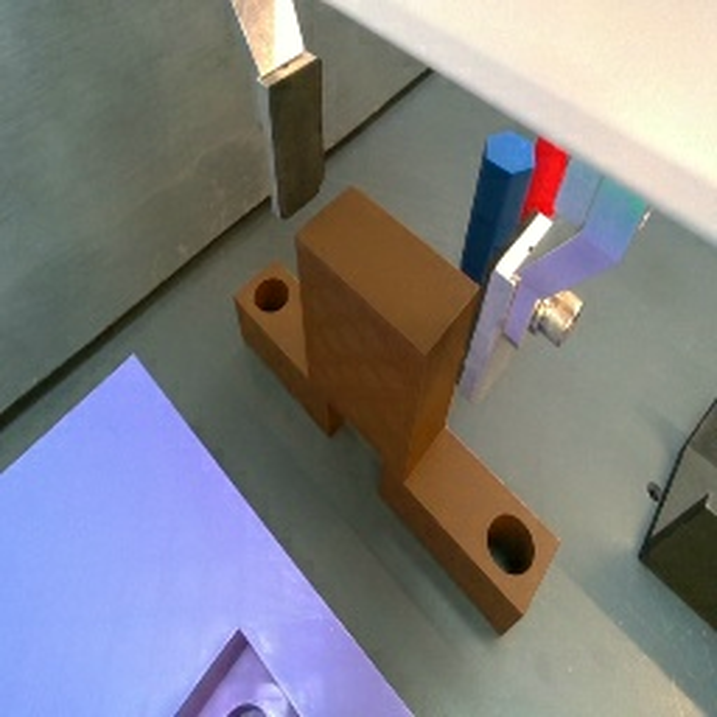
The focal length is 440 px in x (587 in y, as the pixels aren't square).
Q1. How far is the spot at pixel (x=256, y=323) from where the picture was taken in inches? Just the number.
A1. 9.1

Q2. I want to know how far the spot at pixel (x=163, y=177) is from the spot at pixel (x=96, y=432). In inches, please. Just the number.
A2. 5.7

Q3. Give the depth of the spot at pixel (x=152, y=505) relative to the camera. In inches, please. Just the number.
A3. 6.3

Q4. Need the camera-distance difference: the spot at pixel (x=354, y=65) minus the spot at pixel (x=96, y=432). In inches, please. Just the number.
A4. 6.9

